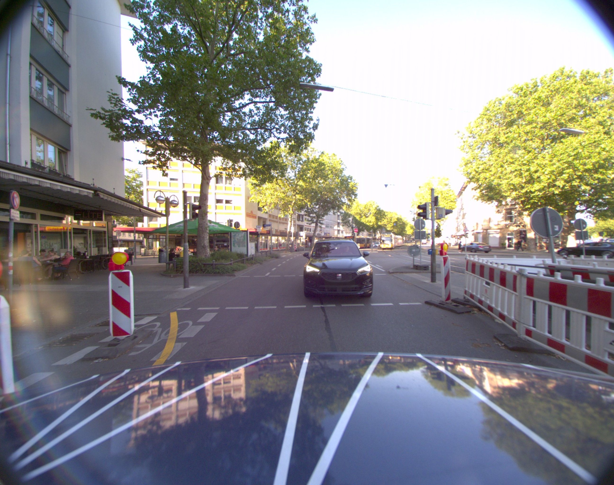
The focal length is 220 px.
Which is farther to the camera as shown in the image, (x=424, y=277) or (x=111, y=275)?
(x=111, y=275)

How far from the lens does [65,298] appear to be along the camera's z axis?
22.0 feet

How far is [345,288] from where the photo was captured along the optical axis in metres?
5.34

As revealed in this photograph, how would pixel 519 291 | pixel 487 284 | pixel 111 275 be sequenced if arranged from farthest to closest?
pixel 111 275, pixel 487 284, pixel 519 291

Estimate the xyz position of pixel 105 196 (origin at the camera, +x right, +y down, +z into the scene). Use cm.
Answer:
(-835, -199, 889)

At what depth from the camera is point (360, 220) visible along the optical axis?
70.7 m

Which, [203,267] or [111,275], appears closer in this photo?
[203,267]

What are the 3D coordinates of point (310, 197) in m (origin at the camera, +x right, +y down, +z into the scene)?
(0.30, -6.42, 29.22)

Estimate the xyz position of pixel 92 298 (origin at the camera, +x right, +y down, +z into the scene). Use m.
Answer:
(-6.67, 1.64, 6.66)

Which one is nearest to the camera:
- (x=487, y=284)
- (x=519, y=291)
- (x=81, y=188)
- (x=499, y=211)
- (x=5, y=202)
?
(x=519, y=291)

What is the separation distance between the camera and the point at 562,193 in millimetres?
26075

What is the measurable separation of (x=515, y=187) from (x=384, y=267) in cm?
2369

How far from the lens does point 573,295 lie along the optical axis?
2.38 metres

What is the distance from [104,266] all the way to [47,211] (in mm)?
3642

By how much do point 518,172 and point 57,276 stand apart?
37128 mm

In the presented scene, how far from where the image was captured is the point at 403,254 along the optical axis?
2476 cm

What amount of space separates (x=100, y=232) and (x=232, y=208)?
17992 millimetres

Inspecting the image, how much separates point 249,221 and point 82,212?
72.4 ft

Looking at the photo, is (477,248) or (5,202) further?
(477,248)

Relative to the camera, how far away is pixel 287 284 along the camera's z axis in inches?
341

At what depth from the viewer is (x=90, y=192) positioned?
8067 mm

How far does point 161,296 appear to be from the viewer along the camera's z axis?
6969 mm

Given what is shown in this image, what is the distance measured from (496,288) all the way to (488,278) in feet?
1.05
